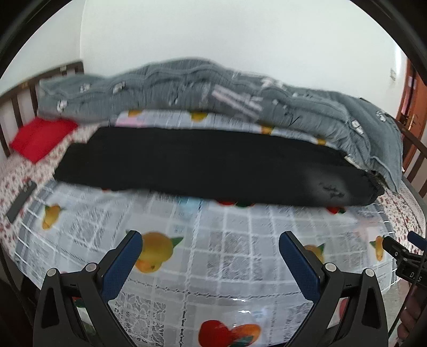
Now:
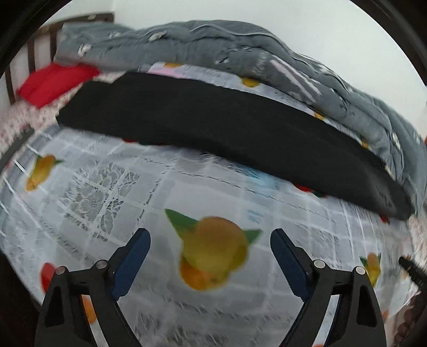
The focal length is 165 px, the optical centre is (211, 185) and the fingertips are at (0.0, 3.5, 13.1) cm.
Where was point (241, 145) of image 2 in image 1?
[173, 182]
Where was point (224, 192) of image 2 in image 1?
[160, 216]
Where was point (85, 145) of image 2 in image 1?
[78, 196]
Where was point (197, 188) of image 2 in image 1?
[144, 216]
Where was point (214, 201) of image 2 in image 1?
[153, 222]
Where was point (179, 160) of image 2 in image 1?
[135, 200]
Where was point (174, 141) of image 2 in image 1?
[132, 186]
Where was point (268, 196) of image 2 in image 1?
[191, 214]
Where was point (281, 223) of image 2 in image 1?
[198, 231]
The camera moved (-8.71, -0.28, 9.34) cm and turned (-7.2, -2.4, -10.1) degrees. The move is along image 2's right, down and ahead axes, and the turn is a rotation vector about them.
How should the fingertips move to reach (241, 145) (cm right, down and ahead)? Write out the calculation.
Match in image 1: (173, 182)
Lens distortion: small
Corrected for the turn = (173, 182) rotated by (7.2, 2.4, 10.1) degrees = (183, 155)
Parallax in x = 183 - 241 = -58 px
Pixels from centre = 183 - 211 = -28 px
Depth = (focal length * move right - pixels from centre * move ahead) / parallax = (165 * (-8.71) - (-28) * 9.34) / (-58) = (-1437.15 - (-261.52)) / (-58) = -1175.63 / (-58) = 20.3 cm
Right of the camera: about 3.9 cm
Down from the camera: about -5.1 cm
From the fingertips = (right, down, depth) - fingertips = (3.9, -5.1, 20.3) - (0.0, 3.5, 13.1) = (3.9, -8.6, 7.2) cm
Would closing now pinch that exact spot? no
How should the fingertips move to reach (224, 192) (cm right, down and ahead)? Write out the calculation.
Match in image 1: (160, 216)
Lens distortion: small
Corrected for the turn = (160, 216) rotated by (7.2, 2.4, 10.1) degrees = (165, 186)
Parallax in x = 165 - 224 = -59 px
Pixels from centre = 165 - 211 = -46 px
Depth = (focal length * move right - pixels from centre * move ahead) / parallax = (165 * (-8.71) - (-46) * 9.34) / (-59) = (-1437.15 - (-429.64)) / (-59) = -1007.51 / (-59) = 17.1 cm
Right of the camera = (x - centre x) * depth / focal length = (224 - 211) * 17.1 / 165 = 1.3 cm
Down from the camera = (y - centre y) * depth / focal length = (192 - 185) * 17.1 / 165 = 0.7 cm
From the fingertips = (right, down, depth) - fingertips = (1.3, 0.7, 17.1) - (0.0, 3.5, 13.1) = (1.3, -2.8, 4.0) cm
Would closing now pinch that exact spot? no
